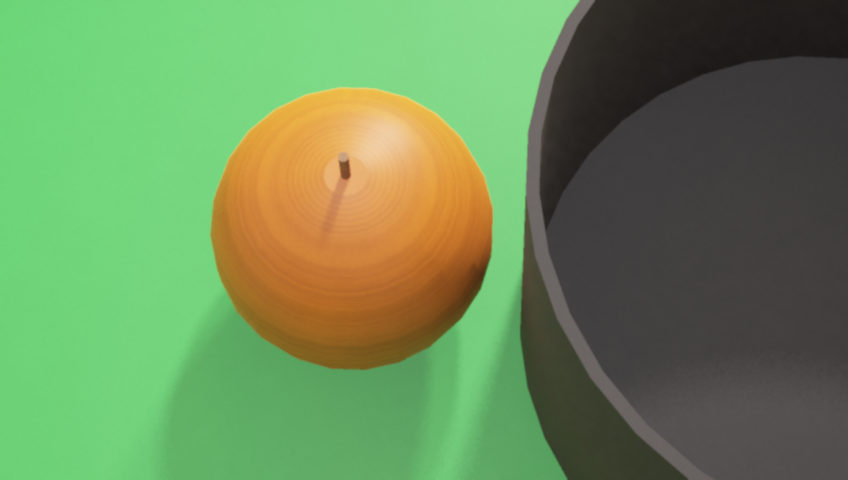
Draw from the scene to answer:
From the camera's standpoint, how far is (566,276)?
0.46 metres

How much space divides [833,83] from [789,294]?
0.215ft

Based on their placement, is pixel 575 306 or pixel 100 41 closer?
pixel 575 306

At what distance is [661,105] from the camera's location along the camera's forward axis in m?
0.48

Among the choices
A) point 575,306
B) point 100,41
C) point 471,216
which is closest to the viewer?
point 471,216

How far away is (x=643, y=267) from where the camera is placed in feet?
1.53

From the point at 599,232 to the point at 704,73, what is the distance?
57 mm

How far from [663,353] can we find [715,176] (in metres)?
0.05

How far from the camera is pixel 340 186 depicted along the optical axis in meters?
0.41

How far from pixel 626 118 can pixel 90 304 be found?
15.6 centimetres

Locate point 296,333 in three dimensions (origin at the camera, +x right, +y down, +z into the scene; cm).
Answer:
(-3.1, 2.3, 41.8)

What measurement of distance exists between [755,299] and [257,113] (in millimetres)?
148

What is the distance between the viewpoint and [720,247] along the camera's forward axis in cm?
46.7

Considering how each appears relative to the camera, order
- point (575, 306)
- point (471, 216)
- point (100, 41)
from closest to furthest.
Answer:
point (471, 216)
point (575, 306)
point (100, 41)

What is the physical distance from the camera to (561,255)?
467mm

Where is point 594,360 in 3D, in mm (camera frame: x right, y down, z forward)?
(36, 25, 360)

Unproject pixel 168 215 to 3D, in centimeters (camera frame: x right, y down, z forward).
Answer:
(-7.1, -0.7, 47.7)

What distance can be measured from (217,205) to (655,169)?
12.5cm

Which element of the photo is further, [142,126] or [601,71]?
[142,126]

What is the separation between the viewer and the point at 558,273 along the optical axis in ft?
1.52

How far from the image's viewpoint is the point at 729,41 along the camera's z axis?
47.3cm

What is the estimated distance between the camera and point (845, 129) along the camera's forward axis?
48.0 cm
